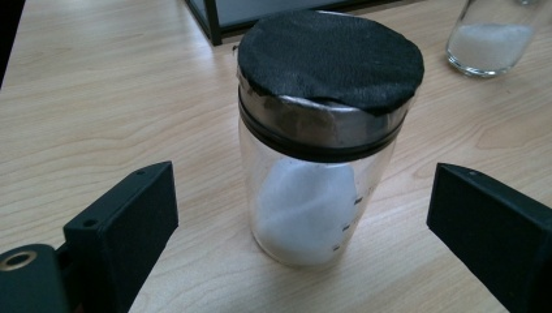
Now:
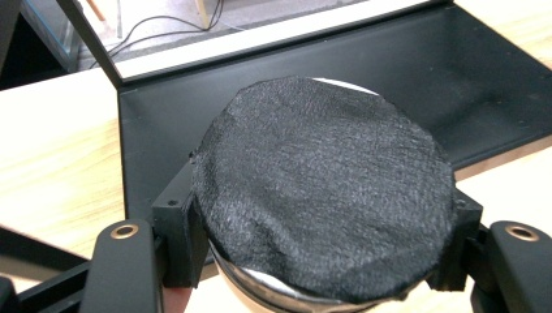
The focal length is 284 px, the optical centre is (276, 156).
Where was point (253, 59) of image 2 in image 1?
out of view
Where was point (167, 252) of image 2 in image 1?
on the gripper
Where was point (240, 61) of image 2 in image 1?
out of view
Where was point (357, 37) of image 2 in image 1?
out of view
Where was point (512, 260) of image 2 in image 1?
on the gripper
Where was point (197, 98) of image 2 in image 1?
out of view
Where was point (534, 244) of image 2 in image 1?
on the gripper
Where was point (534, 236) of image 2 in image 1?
on the gripper
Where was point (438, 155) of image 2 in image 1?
on the gripper
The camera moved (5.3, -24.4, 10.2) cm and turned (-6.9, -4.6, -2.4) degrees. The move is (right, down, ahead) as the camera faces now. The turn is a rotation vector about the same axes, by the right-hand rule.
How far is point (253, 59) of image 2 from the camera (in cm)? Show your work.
Same point in image 1: out of view, so can't triangulate
Depth: about 29.4 cm
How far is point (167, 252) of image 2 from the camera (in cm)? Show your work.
Same point in image 1: it moves with the camera, so can't triangulate
Depth: about 7.2 cm
